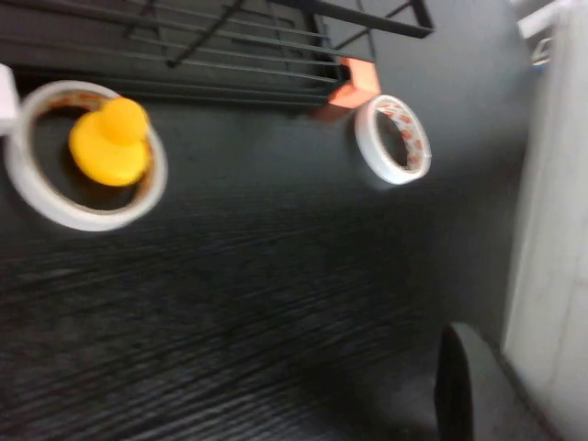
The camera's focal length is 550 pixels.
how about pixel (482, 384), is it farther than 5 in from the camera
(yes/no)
No.
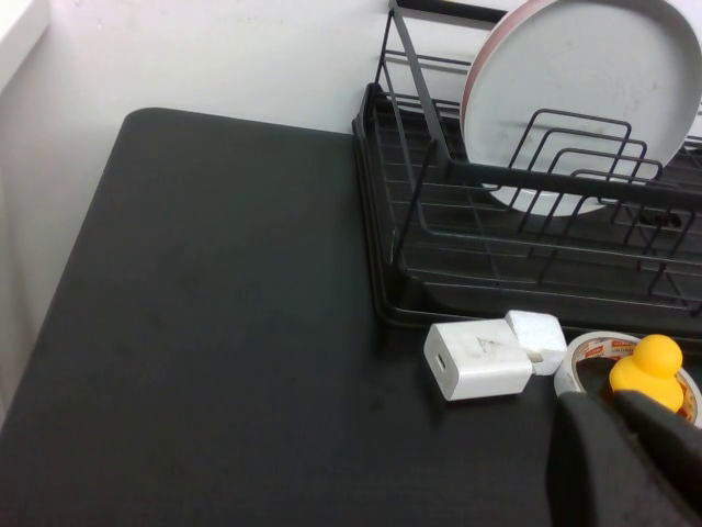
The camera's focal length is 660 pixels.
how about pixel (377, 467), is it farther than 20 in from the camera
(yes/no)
No.
